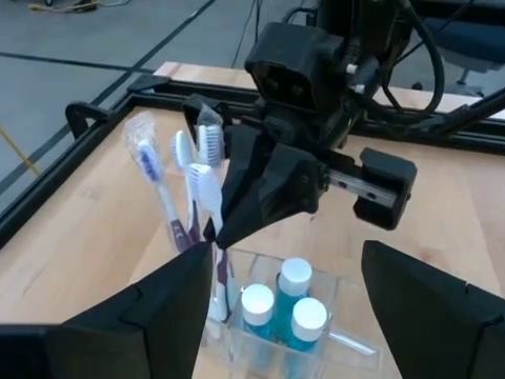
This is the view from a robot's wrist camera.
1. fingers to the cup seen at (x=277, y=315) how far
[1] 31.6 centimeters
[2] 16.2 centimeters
2
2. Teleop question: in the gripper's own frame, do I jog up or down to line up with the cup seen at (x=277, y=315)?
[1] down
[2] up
1
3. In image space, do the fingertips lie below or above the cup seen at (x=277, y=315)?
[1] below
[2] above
2
